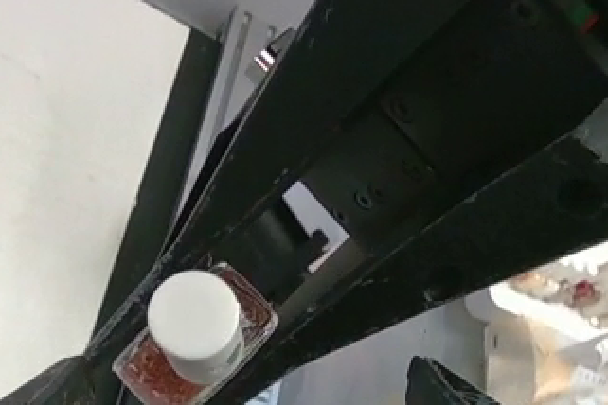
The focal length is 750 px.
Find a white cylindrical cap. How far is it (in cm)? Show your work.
Location: (196, 305)
Endpoints: (148, 327), (239, 327)
Apparent span = 239 − 148 = 91 px
Physical span ≈ 1.6 cm
Distance = focal length × physical span ÷ apparent span = 750 × 1.6 ÷ 91 = 13.2 cm
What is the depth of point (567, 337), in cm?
74.9
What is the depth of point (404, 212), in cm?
19.4
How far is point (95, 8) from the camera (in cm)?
67.6
